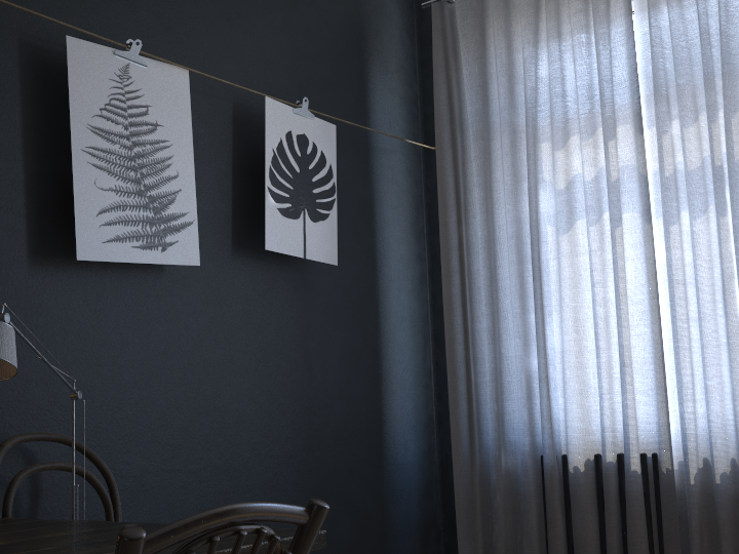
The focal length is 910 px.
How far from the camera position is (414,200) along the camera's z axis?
4.23 m

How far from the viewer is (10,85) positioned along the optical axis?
2.62m

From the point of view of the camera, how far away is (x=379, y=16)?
165 inches

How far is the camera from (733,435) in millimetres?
3177

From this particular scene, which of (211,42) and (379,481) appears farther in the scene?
(379,481)

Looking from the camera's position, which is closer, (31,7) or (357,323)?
(31,7)

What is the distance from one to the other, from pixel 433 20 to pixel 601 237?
1300 millimetres

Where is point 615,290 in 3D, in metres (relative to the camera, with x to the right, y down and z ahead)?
(0.95, 0.05, 3.47)

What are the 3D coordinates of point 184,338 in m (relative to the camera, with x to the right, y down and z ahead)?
(-0.61, 0.20, 3.01)

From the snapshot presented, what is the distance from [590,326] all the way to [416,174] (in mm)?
1169

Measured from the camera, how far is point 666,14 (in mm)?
3493

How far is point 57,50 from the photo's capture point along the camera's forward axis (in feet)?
9.08

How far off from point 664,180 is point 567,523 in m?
1.38

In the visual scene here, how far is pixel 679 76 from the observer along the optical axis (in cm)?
339

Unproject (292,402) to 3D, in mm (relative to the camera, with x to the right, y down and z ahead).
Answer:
(-288, 468, 3384)

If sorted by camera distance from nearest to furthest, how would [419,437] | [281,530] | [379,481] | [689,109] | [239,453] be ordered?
1. [281,530]
2. [239,453]
3. [689,109]
4. [379,481]
5. [419,437]

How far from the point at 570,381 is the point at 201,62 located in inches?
72.1

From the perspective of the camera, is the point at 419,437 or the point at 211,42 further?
the point at 419,437

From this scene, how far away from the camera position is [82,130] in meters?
2.68

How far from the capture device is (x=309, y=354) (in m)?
3.50

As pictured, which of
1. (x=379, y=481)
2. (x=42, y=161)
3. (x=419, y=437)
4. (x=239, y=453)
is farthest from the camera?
(x=419, y=437)

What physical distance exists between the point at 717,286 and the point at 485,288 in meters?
0.96

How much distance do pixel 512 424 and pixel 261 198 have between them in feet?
4.54
